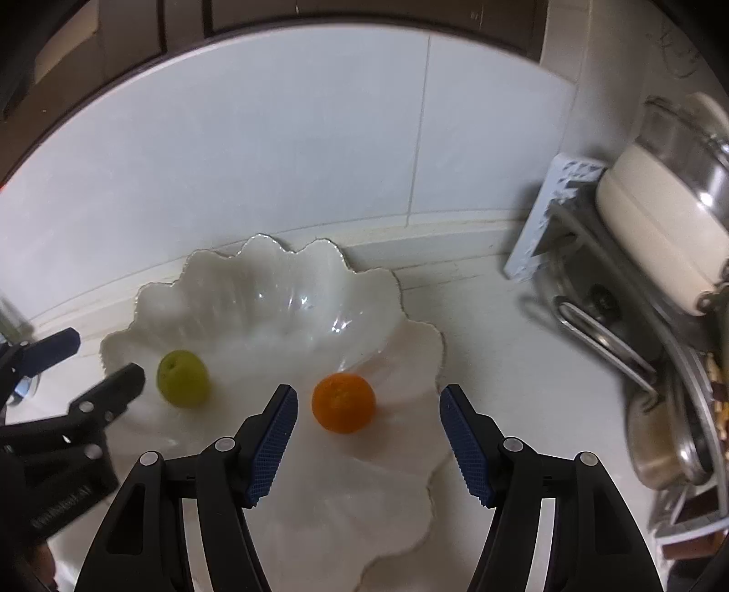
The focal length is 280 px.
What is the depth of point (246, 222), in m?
0.23
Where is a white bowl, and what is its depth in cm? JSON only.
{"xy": [267, 315], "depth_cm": 24.8}
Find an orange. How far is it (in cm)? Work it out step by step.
Position in the image: (342, 401)
Opposite edges: (311, 403), (375, 403)
Size in the image = 375 - 311 = 64 px
Actual size ≈ 4.5 cm
Depth = focal length * actual size / size in the image = 280 * 4.5 / 64 = 19.7 cm
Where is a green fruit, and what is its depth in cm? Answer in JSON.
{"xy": [183, 381], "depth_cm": 17.6}
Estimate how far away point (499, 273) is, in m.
0.32
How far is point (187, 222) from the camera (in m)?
0.21
